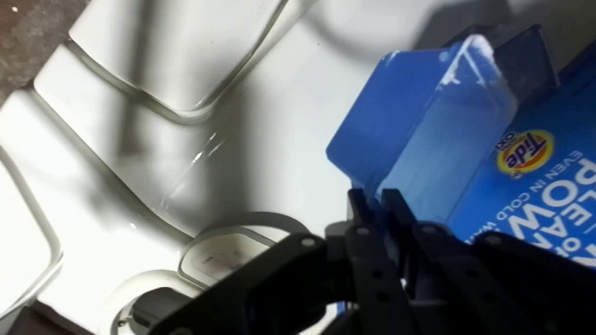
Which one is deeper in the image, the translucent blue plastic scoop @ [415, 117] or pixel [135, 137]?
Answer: pixel [135, 137]
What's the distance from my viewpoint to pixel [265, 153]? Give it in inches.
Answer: 13.7
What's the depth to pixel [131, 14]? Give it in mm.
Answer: 322
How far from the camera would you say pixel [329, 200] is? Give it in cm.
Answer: 38.1
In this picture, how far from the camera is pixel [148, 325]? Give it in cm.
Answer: 44.0
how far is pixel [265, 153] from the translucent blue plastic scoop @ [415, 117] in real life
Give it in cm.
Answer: 20.6
